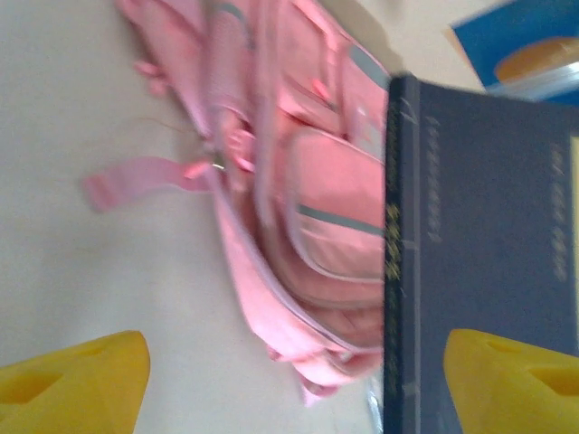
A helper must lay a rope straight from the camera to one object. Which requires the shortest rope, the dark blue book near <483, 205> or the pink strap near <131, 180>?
the dark blue book

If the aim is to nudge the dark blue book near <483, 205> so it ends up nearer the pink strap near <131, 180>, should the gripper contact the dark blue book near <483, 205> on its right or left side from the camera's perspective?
right

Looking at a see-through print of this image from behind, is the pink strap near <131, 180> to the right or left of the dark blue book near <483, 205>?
right

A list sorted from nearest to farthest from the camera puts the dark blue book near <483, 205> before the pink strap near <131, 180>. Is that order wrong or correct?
correct

